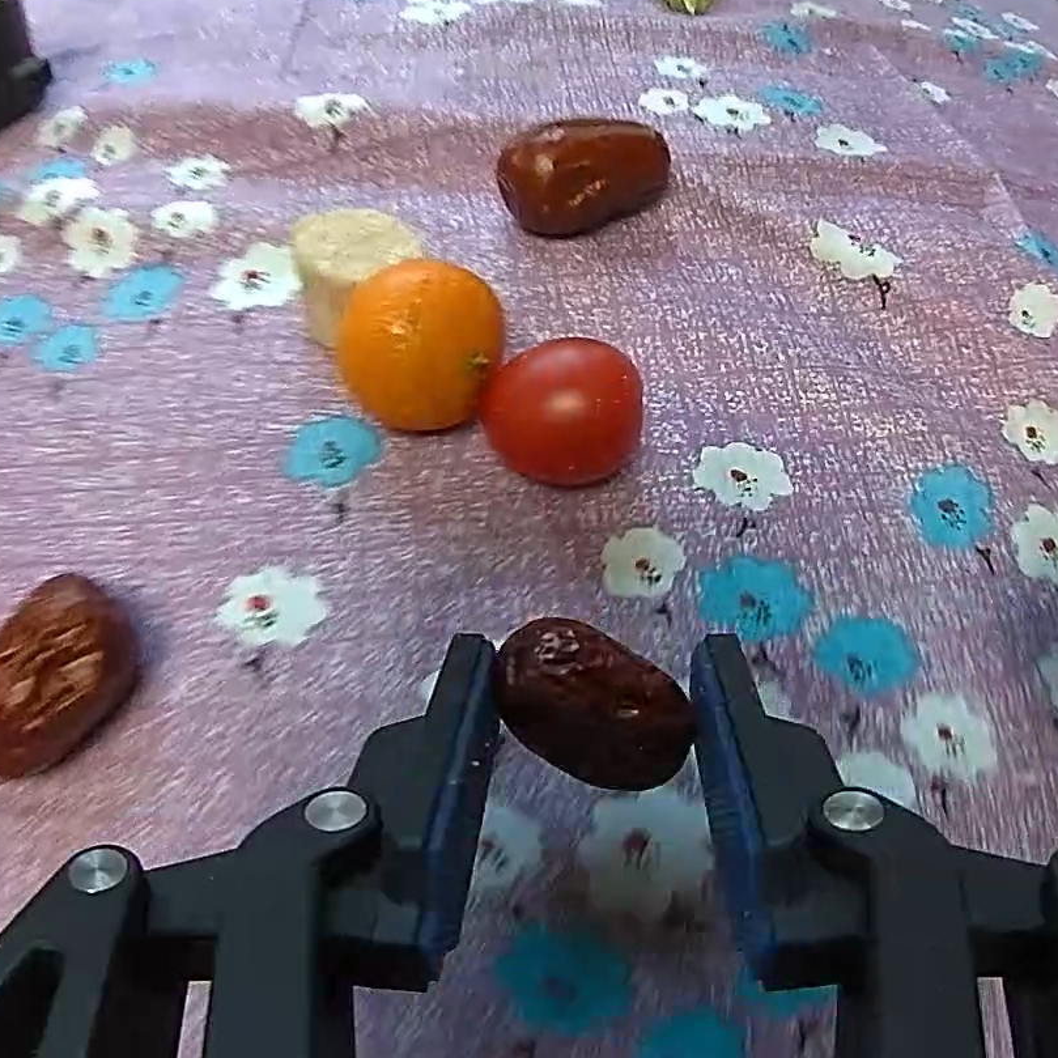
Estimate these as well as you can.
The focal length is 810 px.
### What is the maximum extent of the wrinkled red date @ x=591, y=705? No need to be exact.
Approximately 3 cm

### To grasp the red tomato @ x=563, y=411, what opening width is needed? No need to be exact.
Approximately 3 cm

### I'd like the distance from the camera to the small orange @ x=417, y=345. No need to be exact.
Approximately 16 cm

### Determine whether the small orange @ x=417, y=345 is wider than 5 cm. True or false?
False

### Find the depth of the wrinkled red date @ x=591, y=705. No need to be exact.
Approximately 11 cm

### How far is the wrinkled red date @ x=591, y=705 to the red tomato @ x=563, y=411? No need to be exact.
Approximately 6 cm

